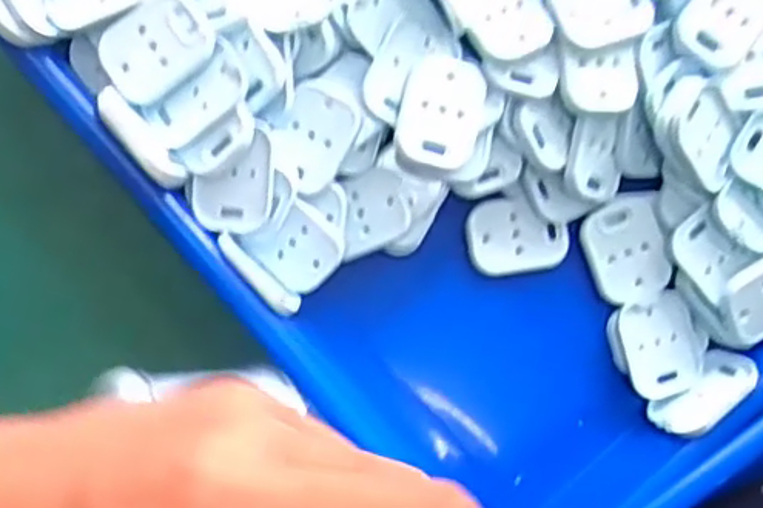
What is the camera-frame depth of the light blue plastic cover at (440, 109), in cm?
32.0
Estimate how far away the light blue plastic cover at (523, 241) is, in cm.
34.6
